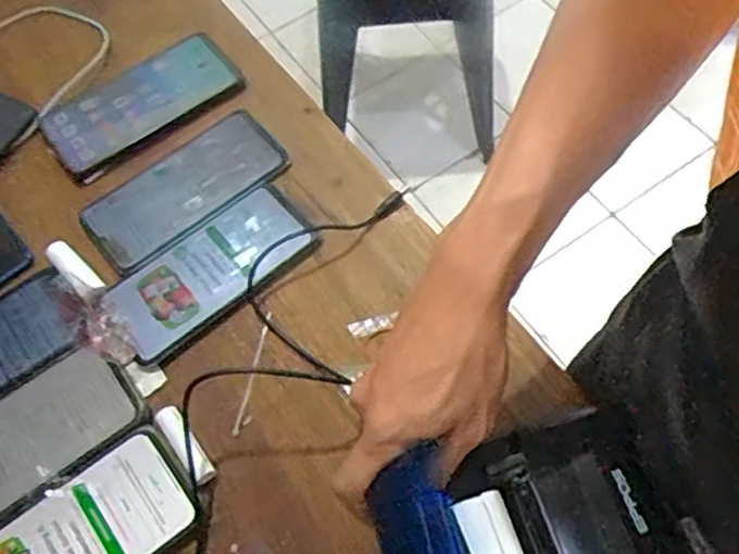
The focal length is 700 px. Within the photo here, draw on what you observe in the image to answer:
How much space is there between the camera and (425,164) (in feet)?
5.04

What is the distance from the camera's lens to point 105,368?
1.600 ft

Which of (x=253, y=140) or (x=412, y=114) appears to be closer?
(x=253, y=140)

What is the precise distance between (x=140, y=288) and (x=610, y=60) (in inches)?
14.45

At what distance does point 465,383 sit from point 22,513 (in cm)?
30.6

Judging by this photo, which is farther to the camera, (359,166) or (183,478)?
(359,166)

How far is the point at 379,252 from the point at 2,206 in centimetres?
30.7

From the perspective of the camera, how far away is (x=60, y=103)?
62.2 centimetres

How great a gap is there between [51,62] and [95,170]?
198 millimetres

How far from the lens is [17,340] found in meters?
0.51

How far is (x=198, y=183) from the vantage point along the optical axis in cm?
57.2

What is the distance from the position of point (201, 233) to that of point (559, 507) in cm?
33.0

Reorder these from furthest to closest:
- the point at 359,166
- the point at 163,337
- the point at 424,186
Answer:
the point at 424,186 > the point at 359,166 > the point at 163,337

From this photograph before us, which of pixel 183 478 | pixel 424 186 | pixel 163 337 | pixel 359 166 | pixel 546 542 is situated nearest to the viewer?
pixel 546 542

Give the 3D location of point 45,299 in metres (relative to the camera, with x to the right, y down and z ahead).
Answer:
(-0.242, 0.017, 0.520)

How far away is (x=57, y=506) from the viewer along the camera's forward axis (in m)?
0.45

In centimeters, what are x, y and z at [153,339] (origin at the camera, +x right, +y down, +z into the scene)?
(-15.7, 4.5, 50.6)

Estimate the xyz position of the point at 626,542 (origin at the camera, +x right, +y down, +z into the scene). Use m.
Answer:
(0.137, 0.142, 0.371)

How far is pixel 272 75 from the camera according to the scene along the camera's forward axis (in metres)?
0.62

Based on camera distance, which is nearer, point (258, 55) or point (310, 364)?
point (310, 364)

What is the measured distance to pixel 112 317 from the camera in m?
0.51

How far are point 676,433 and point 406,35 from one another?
4.246 ft

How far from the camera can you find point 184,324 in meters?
0.51
